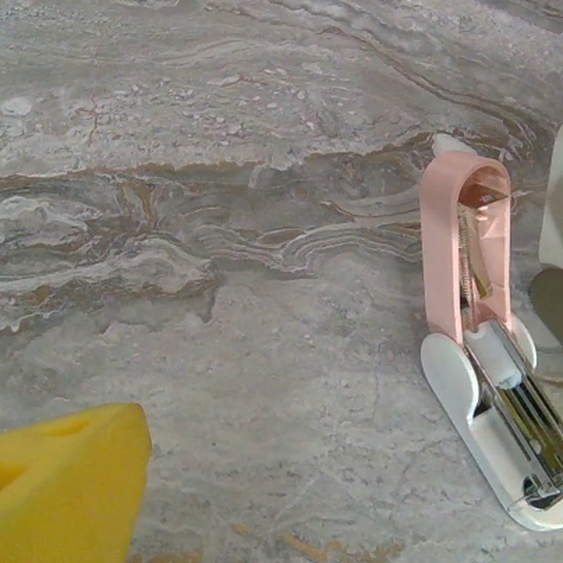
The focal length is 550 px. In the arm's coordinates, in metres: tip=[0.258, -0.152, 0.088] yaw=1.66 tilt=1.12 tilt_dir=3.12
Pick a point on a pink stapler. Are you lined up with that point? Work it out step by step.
Pink stapler: pixel (477, 353)
Spot straight below the gripper: (298, 517)
Offset right in the image ≈ 0.050 m
Offset up in the image ≈ 0.045 m
Image right, in the arm's axes = (cos(yaw), sin(yaw)) = (cos(1.66), sin(1.66)) = (-0.089, 0.996)
Image up, in the arm's axes = (-sin(yaw), cos(yaw)) = (-0.996, -0.089)
Move = offset right · image right + offset up · image up = 0.050 · (-0.089, 0.996) + 0.045 · (-0.996, -0.089) = (-0.049, 0.046) m
Target = tip + move = (0.258, -0.152) + (-0.049, 0.046) = (0.209, -0.106) m
Length of the move = √((-0.049)² + 0.046²) = 0.067 m
Lined up (within 0.02 m)? 0.067 ≥ 0.02, so no
